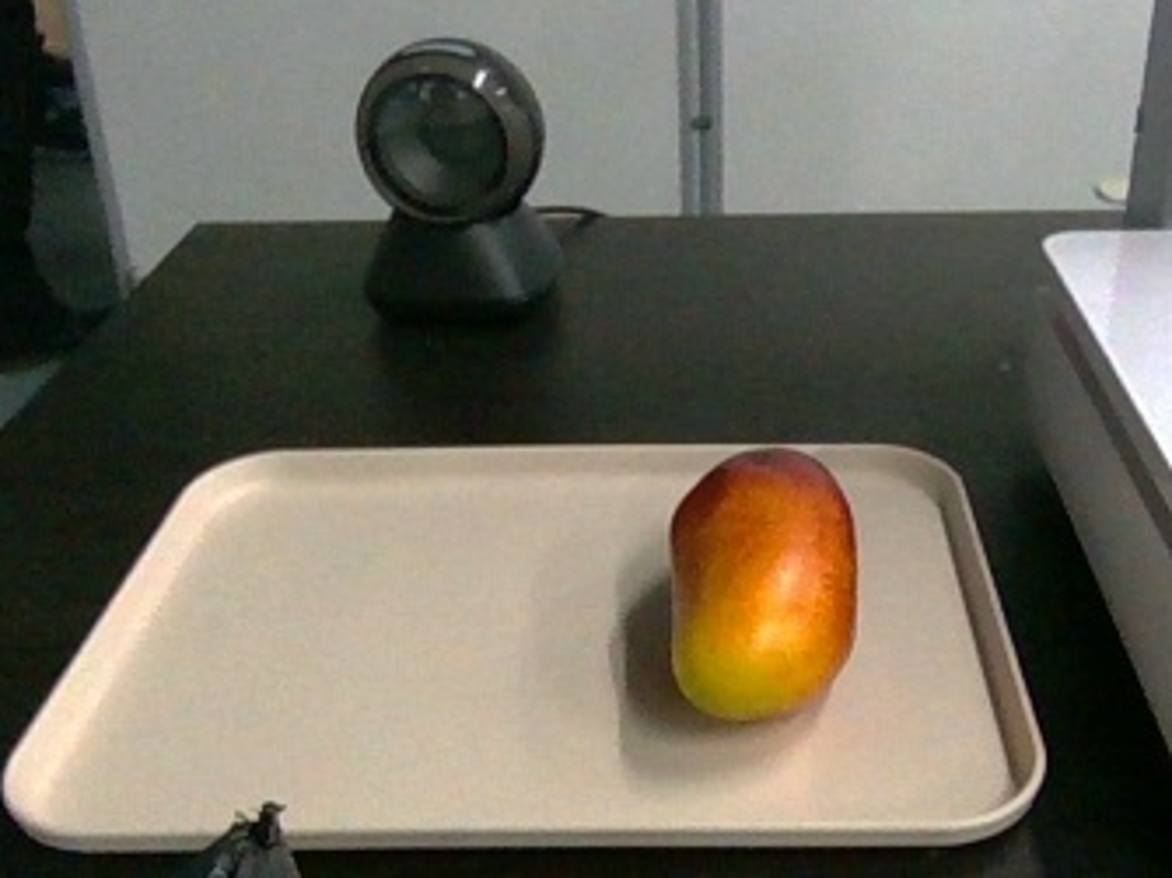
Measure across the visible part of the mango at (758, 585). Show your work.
Physical size ≈ 5.7 cm
Endpoints: (673, 585), (858, 585)
Apparent size = 858 - 673 = 185 px
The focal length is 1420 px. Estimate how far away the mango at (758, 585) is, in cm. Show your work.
Distance = focal length · physical size / apparent size = 1420 · 5.7 / 185 = 43.8 cm
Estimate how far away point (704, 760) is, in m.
0.425
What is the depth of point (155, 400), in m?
0.655
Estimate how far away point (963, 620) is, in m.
0.484
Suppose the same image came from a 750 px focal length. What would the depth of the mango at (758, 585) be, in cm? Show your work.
Distance = focal length · physical size / apparent size = 750 · 5.7 / 185 = 23.1 cm
